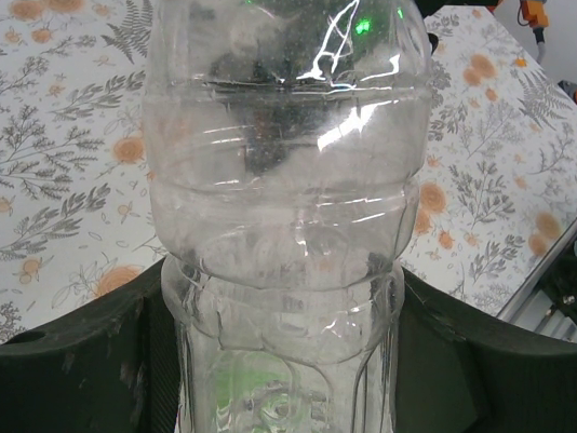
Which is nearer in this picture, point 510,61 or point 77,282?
point 77,282

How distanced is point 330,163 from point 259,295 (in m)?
0.03

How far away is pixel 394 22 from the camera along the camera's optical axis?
0.291 ft

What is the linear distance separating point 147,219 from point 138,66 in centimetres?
18.2

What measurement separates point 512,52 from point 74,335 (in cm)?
80.4

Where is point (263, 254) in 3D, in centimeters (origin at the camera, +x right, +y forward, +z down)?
(-0.5, 8.9, 0.8)

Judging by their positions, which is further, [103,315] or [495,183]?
[495,183]

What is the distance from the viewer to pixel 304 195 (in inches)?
3.46

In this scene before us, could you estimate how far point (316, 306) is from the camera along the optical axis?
93 millimetres

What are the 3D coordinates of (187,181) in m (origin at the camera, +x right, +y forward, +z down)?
(-0.021, 0.088, -0.007)

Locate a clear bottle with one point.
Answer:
(282,161)

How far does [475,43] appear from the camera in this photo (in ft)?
2.21

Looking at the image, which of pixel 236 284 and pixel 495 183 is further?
pixel 495 183

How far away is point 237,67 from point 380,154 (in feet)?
0.12

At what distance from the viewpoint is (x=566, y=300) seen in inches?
20.47

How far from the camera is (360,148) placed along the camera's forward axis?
3.50 inches

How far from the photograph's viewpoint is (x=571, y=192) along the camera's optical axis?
2.005 ft

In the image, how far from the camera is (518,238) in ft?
1.79
